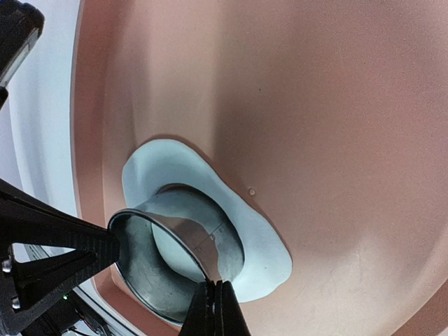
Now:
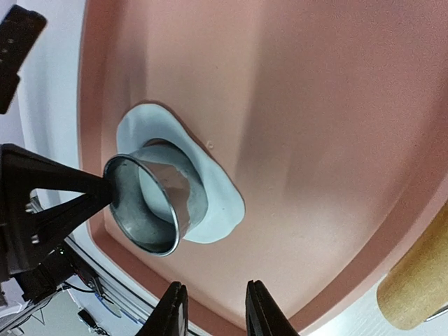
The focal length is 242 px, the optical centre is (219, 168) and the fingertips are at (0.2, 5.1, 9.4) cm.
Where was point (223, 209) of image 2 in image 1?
[264, 267]
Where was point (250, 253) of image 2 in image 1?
[296, 314]
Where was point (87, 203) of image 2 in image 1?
[86, 261]
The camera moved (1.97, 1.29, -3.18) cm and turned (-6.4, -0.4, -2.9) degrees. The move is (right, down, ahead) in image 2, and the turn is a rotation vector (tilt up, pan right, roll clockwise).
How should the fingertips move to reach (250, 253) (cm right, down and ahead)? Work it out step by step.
Same point in image 1: (296, 314)
Lens distortion: too large to triangulate
Depth by eye ~ 15.2 cm
Right of the camera ~ 2.1 cm
Down from the camera ~ 5.6 cm
From the fingertips = (right, down, depth) - fingertips = (2.1, 5.6, 15.2) - (0.2, 5.1, 9.4) = (1.9, 0.5, 5.8) cm
Between the fingers? no
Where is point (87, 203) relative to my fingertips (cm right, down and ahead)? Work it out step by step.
Same point in image 1: (86, 261)
Lens distortion: too large to triangulate
Depth by eye ~ 14.5 cm
Right of the camera ~ -8.8 cm
Down from the camera ~ 2.3 cm
From the fingertips = (right, down, depth) - fingertips = (-8.8, 2.3, 14.5) - (0.2, 5.1, 9.4) = (-9.0, -2.8, 5.1) cm
Between the fingers? no
